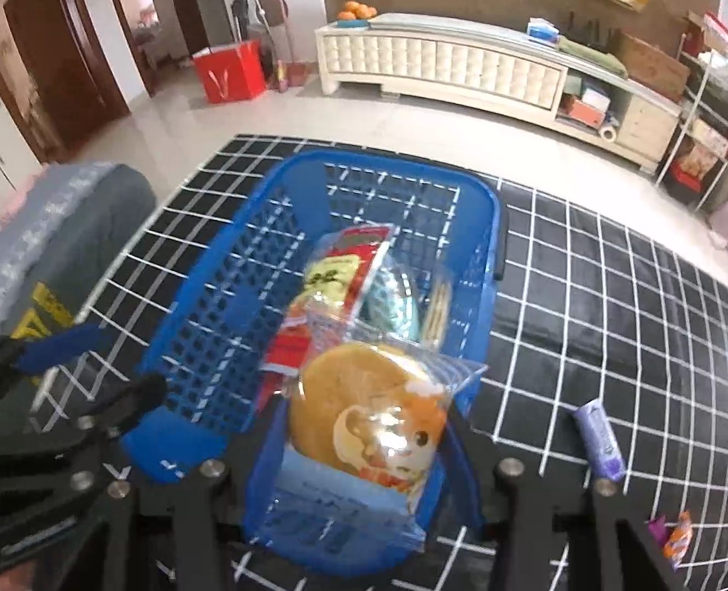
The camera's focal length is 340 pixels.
Seen from the camera, of pixel column 350, row 101 and the purple snack tube at pixel column 600, row 440 the further one is pixel column 350, row 101.
Seen from the camera, of pixel column 552, row 183 and pixel column 418, row 98 the further one is pixel column 418, row 98.
Seen from the camera, of pixel column 377, row 528 and pixel column 557, row 233 the further one is pixel column 557, row 233.
Seen from the camera, of pixel column 352, row 58 and pixel column 625, row 467 the further one is pixel column 352, row 58.
